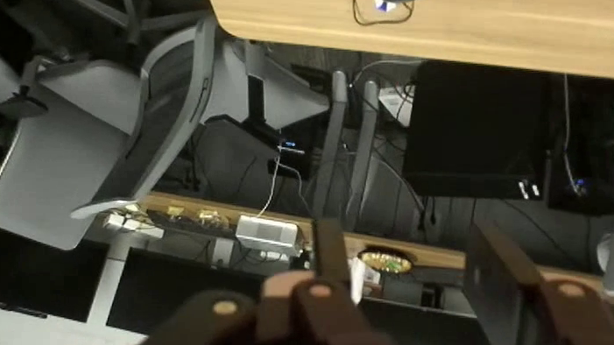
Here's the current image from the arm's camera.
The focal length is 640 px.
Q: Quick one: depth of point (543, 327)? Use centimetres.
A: 12
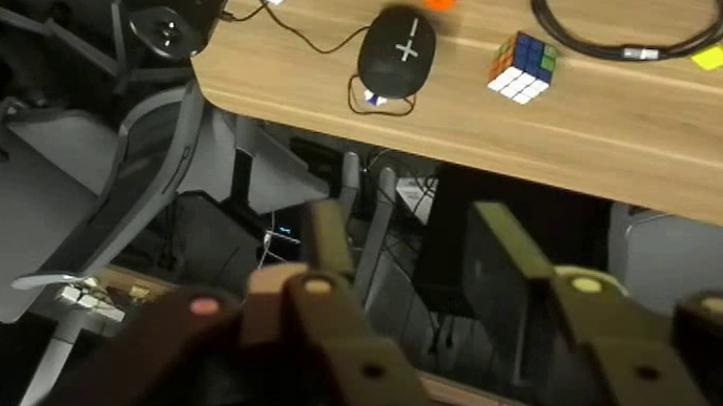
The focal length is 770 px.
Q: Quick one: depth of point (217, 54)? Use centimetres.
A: 124
